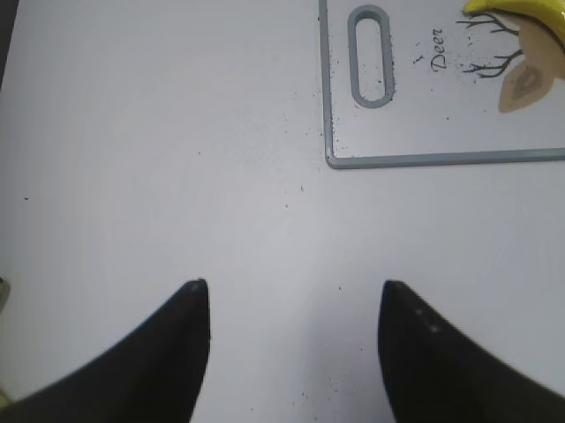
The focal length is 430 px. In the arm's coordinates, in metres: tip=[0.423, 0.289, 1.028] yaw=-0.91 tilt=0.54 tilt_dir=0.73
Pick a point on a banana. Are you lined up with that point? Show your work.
Banana: at (548, 12)
Where the gripper would land: (300, 289)
Gap right in the image ≈ 0.222 m
Gap up in the image ≈ 0.249 m
Image right, in the arm's axes = (cos(yaw), sin(yaw)) = (cos(-0.91), sin(-0.91)) = (0.614, -0.790)
Image up, in the arm's axes = (-sin(yaw), cos(yaw)) = (0.790, 0.614)
Move = gap right × image right + gap up × image up = 0.222 × (0.614, -0.790) + 0.249 × (0.790, 0.614) = (0.333, -0.022) m
Goal = tip + move = (0.423, 0.289) + (0.333, -0.022) = (0.756, 0.267) m
Length of the move = √(0.333² + (-0.022)²) = 0.334 m
Lined up (within 0.02 m)? 0.334 ≥ 0.02, so no
